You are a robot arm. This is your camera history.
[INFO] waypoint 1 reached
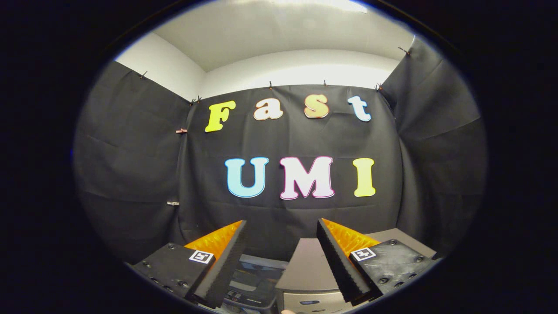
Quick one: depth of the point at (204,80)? 153.9 centimetres.
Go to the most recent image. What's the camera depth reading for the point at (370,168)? 86.2 centimetres.
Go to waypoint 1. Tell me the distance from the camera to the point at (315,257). 30.1 centimetres.
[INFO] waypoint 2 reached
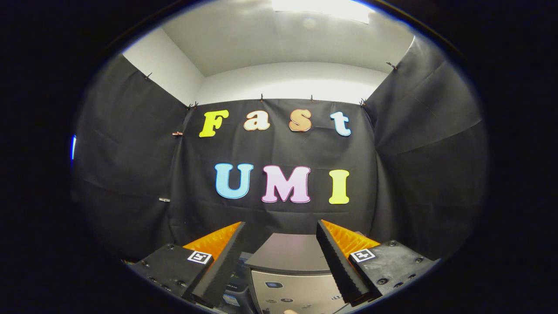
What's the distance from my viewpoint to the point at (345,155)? 108.2 centimetres.
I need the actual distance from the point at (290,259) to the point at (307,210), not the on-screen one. 68.5 centimetres.
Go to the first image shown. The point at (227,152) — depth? 100.8 centimetres.
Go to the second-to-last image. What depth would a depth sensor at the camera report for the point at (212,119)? 110.4 centimetres.
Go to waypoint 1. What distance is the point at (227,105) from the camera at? 113.0 centimetres.
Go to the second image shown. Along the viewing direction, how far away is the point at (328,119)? 118.7 centimetres.
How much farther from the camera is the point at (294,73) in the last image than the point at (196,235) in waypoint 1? 68.7 centimetres.
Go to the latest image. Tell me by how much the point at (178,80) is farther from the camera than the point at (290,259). 87.4 centimetres.
